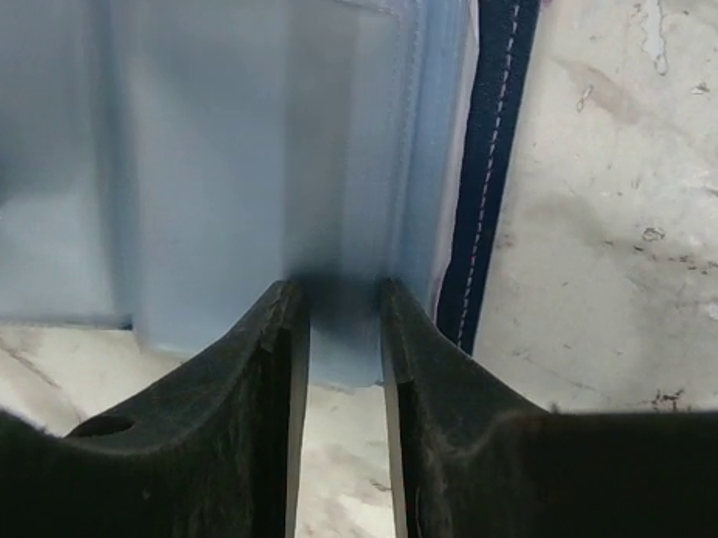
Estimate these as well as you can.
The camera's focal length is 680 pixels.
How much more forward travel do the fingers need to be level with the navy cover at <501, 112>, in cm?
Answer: 1.8 centimetres
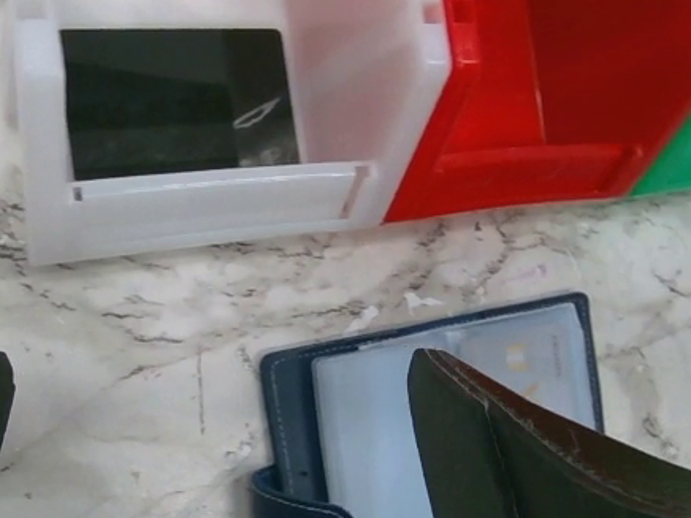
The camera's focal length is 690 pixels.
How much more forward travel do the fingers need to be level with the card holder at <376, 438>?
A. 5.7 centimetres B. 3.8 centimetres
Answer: B.
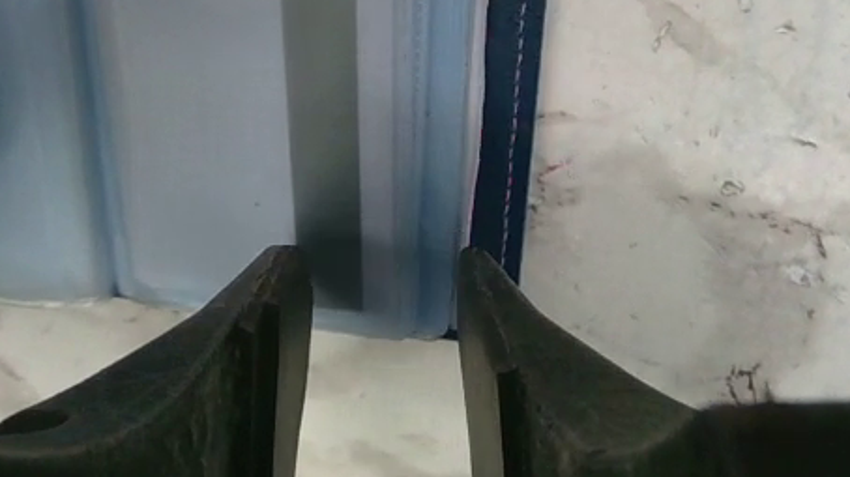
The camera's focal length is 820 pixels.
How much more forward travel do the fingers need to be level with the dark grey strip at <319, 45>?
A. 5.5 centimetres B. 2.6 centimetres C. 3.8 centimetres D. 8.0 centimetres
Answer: B.
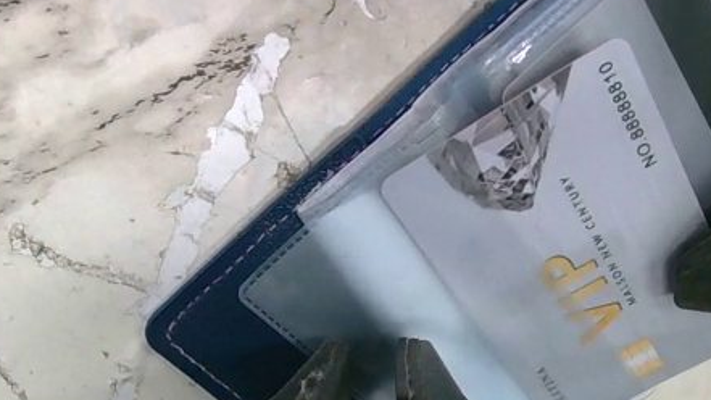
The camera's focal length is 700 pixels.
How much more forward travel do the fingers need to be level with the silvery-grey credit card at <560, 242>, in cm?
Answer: 1.8 centimetres
